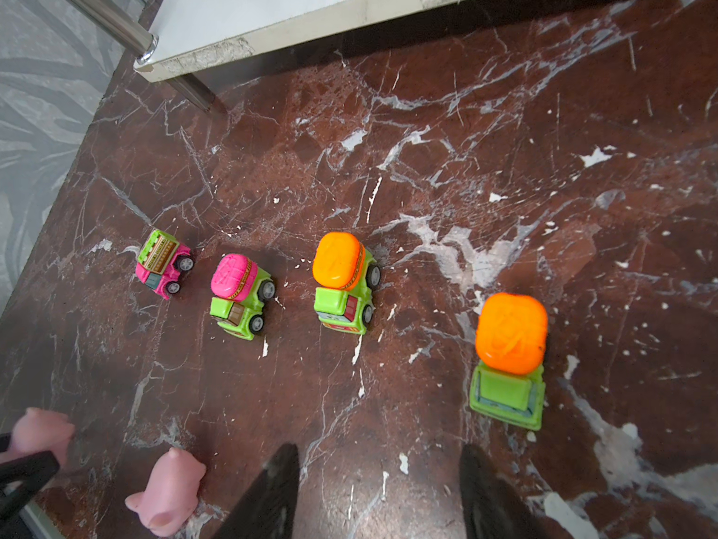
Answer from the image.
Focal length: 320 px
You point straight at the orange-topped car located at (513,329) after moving 6 cm right and 2 cm up.
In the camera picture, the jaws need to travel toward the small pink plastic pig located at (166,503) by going down.
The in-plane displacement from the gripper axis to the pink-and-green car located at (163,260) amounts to 18 cm left and 2 cm down.
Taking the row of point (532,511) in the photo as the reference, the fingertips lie above it.
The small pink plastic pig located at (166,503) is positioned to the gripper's left.
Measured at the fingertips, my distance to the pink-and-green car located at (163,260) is 26 cm.
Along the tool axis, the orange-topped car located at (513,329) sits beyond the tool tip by 4 cm.
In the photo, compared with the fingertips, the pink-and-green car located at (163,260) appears higher.
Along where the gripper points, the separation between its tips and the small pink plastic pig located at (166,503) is 5 cm.
